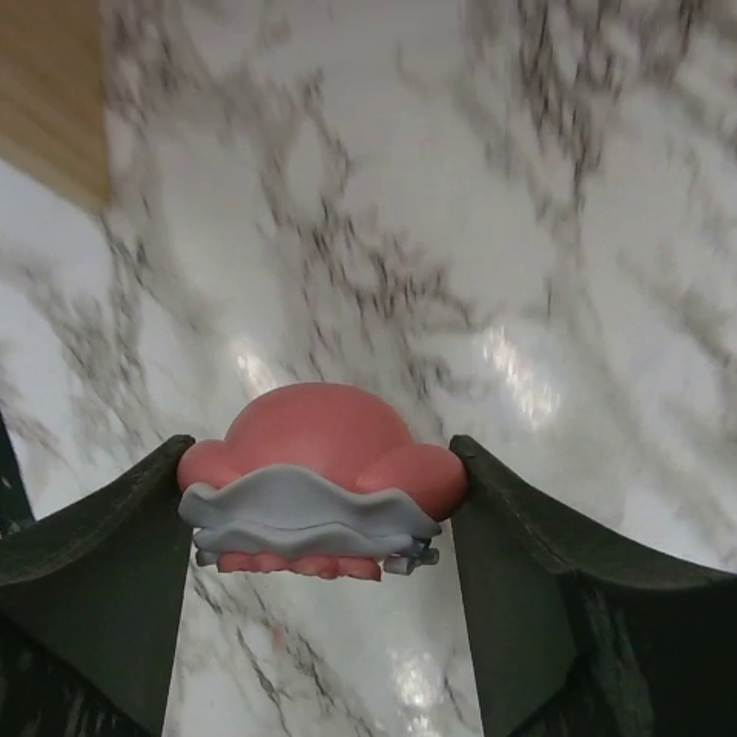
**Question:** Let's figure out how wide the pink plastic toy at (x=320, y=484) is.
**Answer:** About 37mm

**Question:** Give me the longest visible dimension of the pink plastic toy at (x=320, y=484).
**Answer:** About 57mm

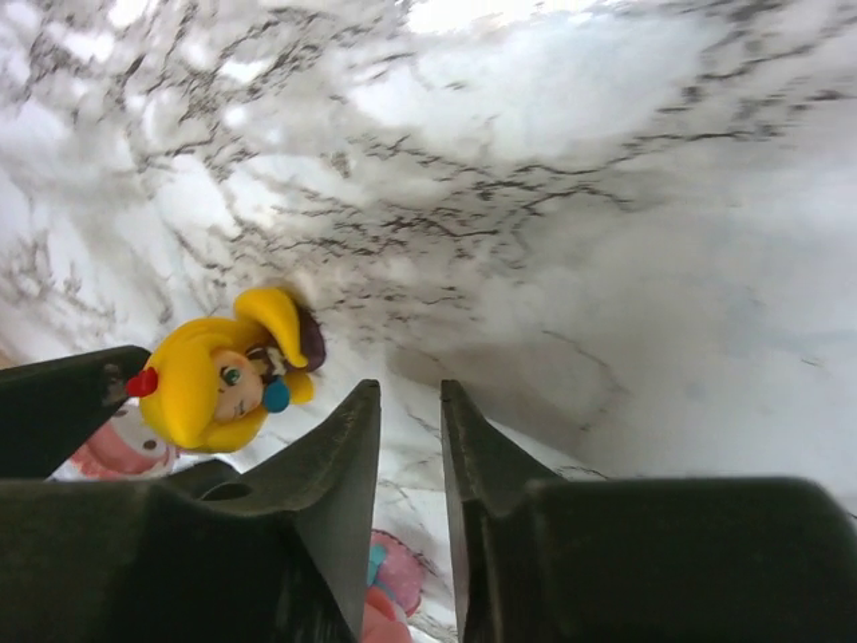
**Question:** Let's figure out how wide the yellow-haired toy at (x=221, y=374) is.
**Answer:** About 36mm

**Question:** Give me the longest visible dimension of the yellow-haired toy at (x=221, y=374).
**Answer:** About 57mm

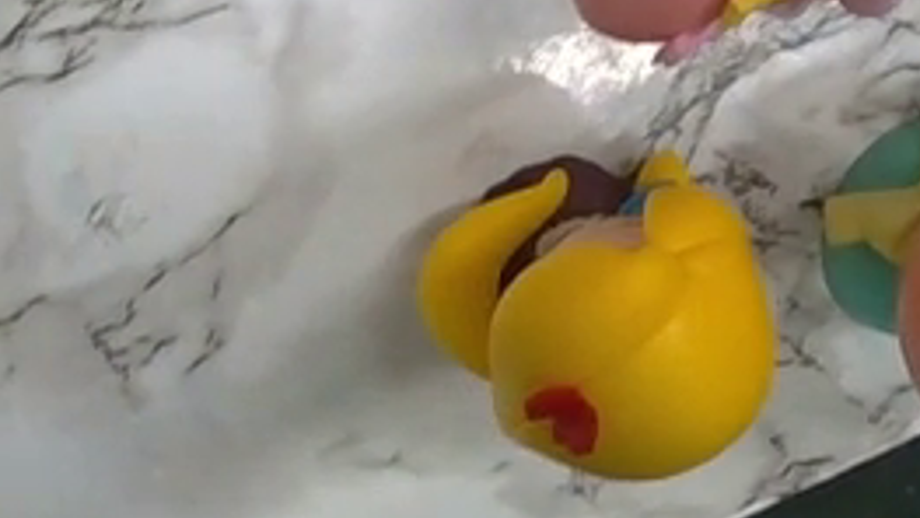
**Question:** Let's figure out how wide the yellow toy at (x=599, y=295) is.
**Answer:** About 36mm

